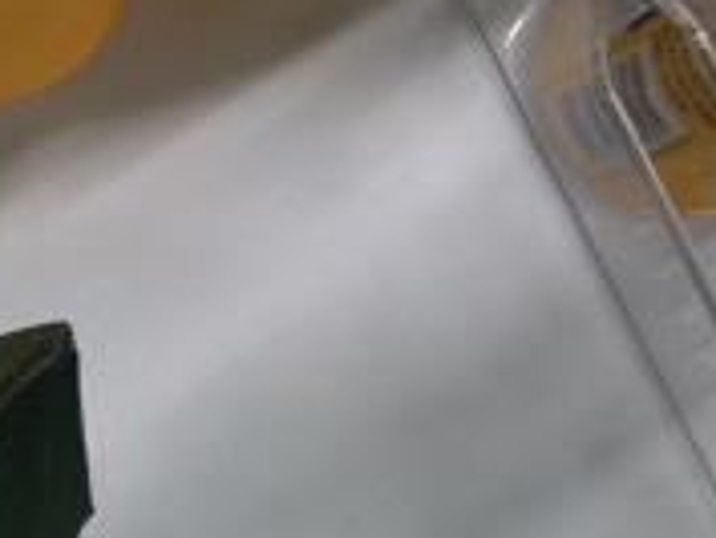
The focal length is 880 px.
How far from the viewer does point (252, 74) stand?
0.575 ft

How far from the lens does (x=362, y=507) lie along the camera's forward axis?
174 millimetres

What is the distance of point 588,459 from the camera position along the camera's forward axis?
0.182 m

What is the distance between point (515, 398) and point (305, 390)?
4.3 centimetres

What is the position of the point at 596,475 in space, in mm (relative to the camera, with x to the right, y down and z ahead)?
(50, 43, 182)

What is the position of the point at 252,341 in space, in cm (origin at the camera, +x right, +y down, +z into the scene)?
(-2.1, 1.4, 17.3)

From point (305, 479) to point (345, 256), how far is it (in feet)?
0.147

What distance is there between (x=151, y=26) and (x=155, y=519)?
96 millimetres

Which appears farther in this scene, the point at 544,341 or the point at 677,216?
the point at 544,341

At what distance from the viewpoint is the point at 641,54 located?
0.140m

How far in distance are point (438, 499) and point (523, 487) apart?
18mm

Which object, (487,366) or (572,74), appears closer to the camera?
(572,74)

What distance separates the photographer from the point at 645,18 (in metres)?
0.135

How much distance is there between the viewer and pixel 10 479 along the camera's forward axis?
78 millimetres

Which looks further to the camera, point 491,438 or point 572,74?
point 491,438

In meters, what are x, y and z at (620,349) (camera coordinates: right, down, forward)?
(0.055, 0.017, 0.184)

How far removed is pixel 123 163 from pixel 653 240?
0.109 metres

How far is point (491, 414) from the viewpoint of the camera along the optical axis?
0.179m

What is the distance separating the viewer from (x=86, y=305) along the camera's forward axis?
0.168 m

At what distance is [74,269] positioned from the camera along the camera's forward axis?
16.8 centimetres

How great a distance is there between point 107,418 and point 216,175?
5.2 centimetres
